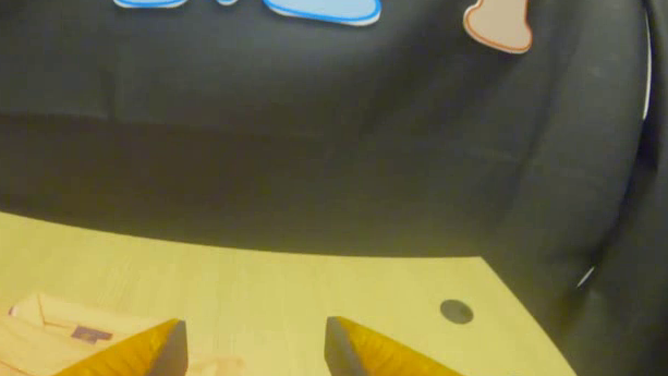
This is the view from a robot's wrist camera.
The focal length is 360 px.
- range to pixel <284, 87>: 16.3 inches
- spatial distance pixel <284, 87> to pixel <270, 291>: 11.2 inches
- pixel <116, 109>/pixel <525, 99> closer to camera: pixel <116, 109>
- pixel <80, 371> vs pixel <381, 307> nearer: pixel <80, 371>
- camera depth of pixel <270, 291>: 15.7 inches
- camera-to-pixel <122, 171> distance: 15.9 inches
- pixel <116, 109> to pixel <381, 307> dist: 17.6 inches
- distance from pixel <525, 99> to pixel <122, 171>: 24.3 inches
